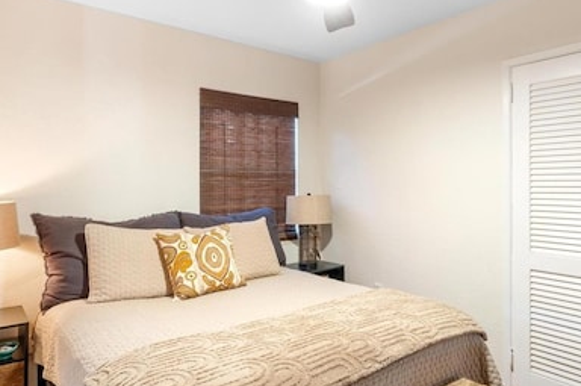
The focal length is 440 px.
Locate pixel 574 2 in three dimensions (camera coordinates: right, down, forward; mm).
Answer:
(1576, -1060, 2242)

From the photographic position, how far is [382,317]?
1.78m

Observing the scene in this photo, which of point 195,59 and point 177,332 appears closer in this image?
point 177,332

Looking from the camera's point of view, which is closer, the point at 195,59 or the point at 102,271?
the point at 102,271

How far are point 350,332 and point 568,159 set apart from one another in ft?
5.39

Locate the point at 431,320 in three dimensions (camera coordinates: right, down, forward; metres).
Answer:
(0.60, 0.53, 1.77)

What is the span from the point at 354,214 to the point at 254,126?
3.70ft

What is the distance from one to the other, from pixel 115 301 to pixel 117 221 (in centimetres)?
82

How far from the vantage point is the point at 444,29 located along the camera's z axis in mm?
2954

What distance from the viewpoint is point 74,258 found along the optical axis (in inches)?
101

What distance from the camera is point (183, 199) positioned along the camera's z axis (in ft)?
11.2

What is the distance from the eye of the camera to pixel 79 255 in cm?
258

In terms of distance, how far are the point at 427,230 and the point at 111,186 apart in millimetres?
2204

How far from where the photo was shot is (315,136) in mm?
4126

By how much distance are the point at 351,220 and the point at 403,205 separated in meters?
0.60

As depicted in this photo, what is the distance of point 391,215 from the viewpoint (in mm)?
3397

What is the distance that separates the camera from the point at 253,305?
2.18m

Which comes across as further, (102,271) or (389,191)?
(389,191)

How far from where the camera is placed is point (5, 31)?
2.80 meters

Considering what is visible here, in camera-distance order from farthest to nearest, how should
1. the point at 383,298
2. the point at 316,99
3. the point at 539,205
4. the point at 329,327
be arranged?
the point at 316,99 → the point at 539,205 → the point at 383,298 → the point at 329,327

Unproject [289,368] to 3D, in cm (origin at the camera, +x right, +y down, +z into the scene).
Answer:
(1, 55, 137)

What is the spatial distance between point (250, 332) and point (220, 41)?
2.56m

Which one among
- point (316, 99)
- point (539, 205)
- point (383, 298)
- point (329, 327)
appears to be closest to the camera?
point (329, 327)
